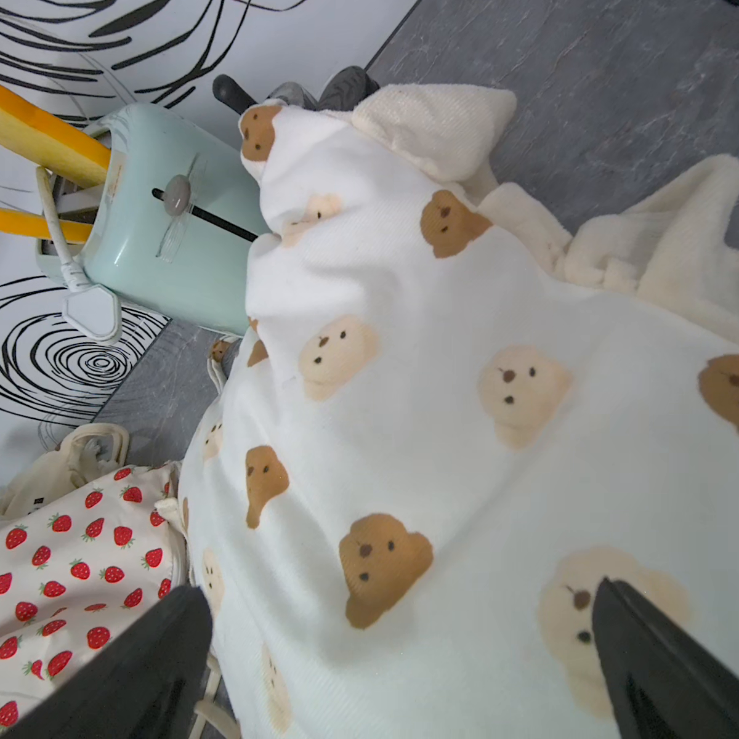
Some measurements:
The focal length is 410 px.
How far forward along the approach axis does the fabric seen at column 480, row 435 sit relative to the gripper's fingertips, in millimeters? The fabric seen at column 480, row 435: 67 mm.
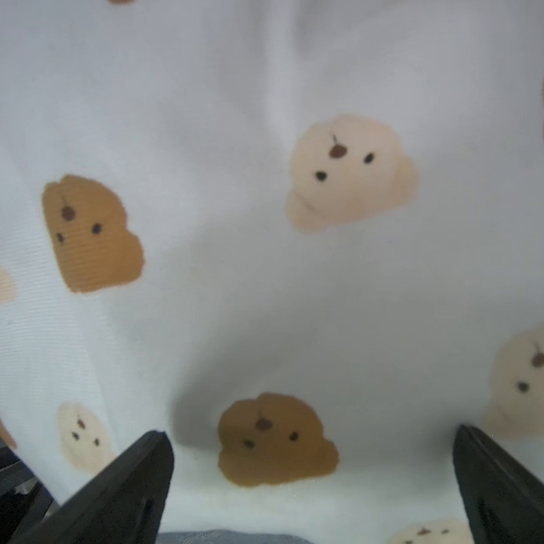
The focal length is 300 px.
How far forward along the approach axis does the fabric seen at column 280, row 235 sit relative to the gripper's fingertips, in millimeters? The fabric seen at column 280, row 235: 22 mm.
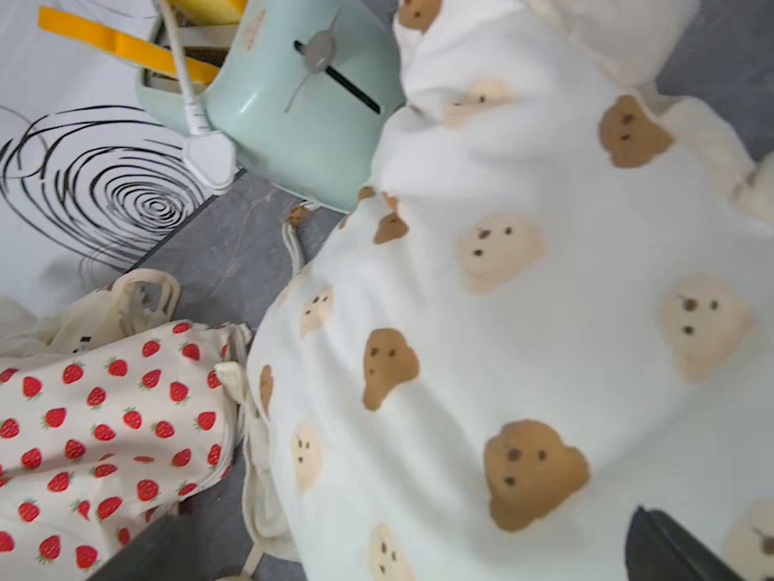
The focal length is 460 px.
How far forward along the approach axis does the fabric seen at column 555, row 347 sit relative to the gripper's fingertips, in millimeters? The fabric seen at column 555, row 347: 86 mm.
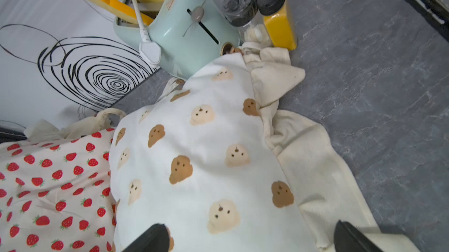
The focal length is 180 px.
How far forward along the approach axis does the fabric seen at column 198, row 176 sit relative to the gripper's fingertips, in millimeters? The fabric seen at column 198, row 176: 126 mm.
